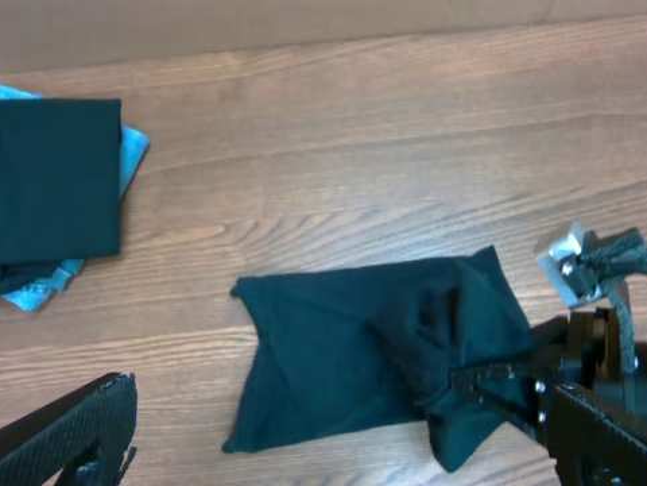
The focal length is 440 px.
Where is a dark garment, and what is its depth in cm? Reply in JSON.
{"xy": [15, 168], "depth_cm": 44.2}
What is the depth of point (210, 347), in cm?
47.8
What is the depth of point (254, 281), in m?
0.488
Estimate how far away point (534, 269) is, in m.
0.510
